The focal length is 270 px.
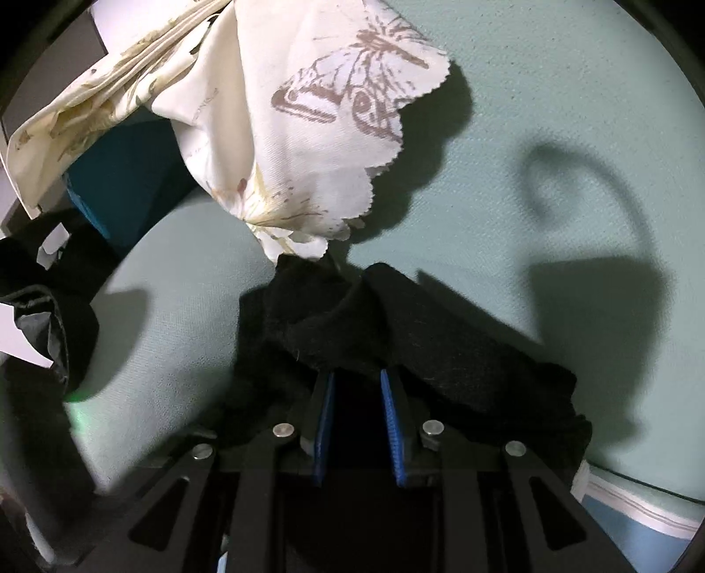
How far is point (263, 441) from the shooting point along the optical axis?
0.074 metres

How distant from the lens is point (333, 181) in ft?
0.369

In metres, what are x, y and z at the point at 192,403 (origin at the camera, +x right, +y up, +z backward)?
(-0.103, -0.064, -0.145)

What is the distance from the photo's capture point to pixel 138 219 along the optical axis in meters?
0.208

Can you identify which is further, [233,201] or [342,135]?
[233,201]

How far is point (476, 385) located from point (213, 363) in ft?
0.504

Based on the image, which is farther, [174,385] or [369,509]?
[174,385]

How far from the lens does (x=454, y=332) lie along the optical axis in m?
0.118

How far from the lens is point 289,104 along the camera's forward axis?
0.089 meters

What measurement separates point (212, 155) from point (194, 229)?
0.085m

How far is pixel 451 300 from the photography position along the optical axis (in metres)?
0.138

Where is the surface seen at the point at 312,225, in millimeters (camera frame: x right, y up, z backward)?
(-21, 42, -137)

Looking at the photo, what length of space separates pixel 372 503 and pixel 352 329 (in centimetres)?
7.5

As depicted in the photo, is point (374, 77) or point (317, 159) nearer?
point (374, 77)

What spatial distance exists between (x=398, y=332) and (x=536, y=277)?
0.234 ft

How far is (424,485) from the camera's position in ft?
0.214

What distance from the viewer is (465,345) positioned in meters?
0.114

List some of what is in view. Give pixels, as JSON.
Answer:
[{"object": "teal garment", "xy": [124, 176]}, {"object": "white-edged blue strip", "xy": [639, 511]}]
